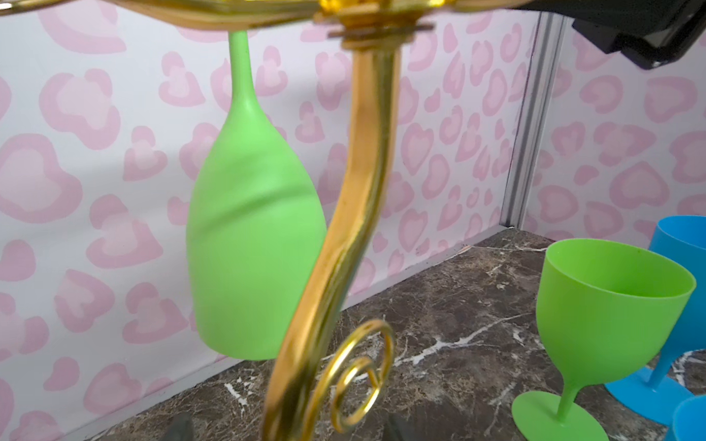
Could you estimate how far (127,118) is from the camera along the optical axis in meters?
0.294

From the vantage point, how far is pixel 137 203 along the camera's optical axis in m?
0.316

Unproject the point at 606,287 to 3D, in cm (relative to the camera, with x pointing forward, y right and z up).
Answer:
(33.6, 20.7, -5.4)

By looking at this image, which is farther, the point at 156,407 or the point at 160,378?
the point at 160,378

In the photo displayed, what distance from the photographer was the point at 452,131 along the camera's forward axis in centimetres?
62.7

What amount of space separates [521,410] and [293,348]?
381 millimetres

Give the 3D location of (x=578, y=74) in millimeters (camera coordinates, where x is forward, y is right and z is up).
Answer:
(699, 379, 236)

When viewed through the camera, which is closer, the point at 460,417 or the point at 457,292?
the point at 460,417

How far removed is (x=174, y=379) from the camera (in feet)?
1.278

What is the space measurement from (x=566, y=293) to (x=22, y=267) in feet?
1.475

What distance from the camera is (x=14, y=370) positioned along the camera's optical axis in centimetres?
27.1

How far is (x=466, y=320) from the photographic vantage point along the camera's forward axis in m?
0.499

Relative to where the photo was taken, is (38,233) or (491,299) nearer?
(38,233)

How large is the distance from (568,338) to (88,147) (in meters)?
0.425

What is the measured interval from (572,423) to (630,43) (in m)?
0.317

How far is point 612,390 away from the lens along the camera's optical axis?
407 millimetres

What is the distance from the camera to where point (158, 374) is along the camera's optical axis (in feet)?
1.224

